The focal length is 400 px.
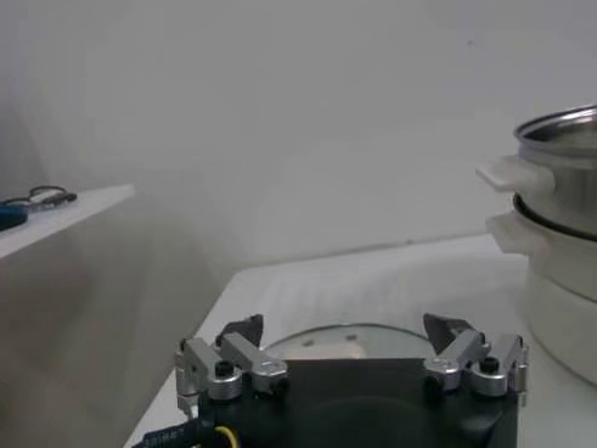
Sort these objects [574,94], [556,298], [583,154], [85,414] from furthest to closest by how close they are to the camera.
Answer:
[85,414] → [574,94] → [556,298] → [583,154]

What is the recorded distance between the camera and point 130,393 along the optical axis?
3.041 feet

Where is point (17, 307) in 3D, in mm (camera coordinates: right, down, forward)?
(-602, 179, 888)

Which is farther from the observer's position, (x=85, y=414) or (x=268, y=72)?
(x=85, y=414)

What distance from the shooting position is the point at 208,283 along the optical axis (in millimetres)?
813

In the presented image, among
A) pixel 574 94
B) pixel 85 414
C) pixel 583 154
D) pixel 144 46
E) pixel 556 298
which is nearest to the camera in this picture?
pixel 583 154

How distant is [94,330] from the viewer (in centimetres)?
88.3

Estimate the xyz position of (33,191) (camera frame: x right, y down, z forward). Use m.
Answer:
(-0.432, -0.052, 0.675)

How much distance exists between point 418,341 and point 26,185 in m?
0.775

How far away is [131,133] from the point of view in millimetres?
738

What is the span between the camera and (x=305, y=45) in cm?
65.5

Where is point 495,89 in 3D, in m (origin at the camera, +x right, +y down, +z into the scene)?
(0.324, -0.220, 0.635)

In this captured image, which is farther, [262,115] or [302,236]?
[302,236]

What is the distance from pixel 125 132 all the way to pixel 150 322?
1.280 feet

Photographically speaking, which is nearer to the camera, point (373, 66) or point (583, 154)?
point (583, 154)

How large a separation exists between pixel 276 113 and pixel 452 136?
30.5 cm

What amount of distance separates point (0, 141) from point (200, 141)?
1.255 ft

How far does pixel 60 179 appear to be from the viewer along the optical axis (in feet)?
2.573

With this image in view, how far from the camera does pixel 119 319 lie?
867 millimetres

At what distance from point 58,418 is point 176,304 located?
45.6 centimetres

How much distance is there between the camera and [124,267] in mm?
826

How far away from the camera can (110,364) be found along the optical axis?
35.74 inches

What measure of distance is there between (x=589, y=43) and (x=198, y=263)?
2.536ft
